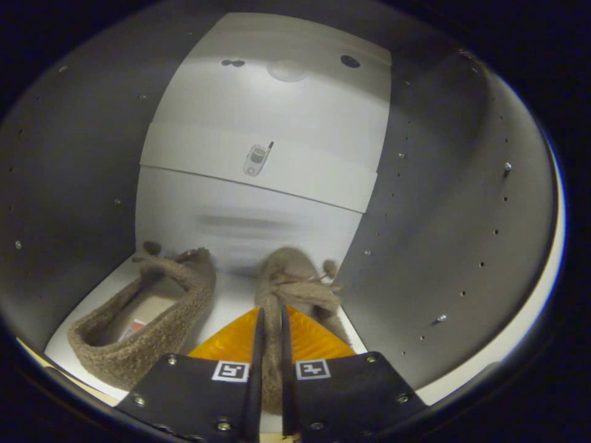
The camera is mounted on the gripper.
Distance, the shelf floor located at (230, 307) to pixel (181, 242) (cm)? 13.5
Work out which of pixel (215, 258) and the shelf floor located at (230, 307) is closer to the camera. shelf floor located at (230, 307)
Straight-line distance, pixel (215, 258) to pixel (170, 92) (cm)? 30.6
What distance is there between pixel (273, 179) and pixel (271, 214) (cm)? 5.5
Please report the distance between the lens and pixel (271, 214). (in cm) 28.0
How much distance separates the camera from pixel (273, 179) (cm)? 26.7
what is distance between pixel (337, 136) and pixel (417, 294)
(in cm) 25.1
